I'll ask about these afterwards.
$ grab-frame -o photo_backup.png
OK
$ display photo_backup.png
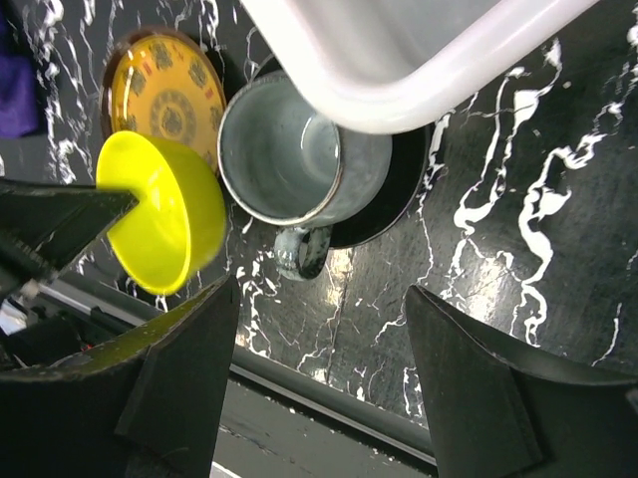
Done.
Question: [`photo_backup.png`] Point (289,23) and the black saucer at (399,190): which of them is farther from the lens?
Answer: black saucer at (399,190)

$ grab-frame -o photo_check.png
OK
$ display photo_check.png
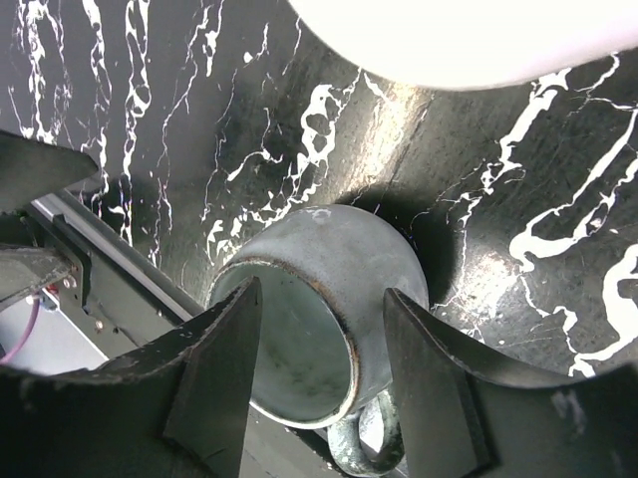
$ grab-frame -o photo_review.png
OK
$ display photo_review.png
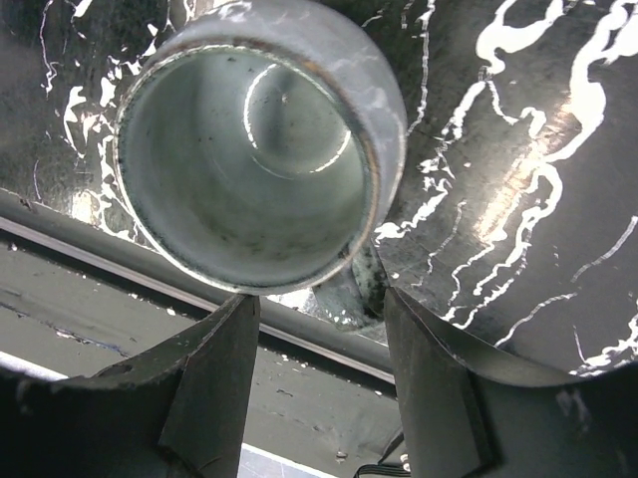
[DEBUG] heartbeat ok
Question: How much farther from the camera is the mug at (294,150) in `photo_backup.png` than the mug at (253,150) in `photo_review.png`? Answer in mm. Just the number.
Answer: 87

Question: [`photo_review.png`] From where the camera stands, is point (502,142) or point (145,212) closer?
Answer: point (145,212)

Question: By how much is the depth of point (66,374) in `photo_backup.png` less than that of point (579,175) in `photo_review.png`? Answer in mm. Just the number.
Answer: 119

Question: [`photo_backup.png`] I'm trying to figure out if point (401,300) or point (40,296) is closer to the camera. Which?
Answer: point (401,300)

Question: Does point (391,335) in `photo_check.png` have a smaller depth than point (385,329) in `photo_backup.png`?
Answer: Yes

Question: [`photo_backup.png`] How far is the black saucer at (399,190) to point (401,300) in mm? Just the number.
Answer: 88

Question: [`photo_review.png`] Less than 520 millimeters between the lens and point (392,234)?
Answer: Yes

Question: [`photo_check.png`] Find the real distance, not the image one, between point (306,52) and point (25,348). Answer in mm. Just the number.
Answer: 609

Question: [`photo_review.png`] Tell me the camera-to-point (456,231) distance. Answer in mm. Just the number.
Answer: 205

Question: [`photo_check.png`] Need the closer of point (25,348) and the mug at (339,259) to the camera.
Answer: mug at (339,259)

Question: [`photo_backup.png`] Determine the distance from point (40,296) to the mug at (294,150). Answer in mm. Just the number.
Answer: 440

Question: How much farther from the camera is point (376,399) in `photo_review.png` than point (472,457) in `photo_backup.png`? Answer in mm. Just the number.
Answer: 201

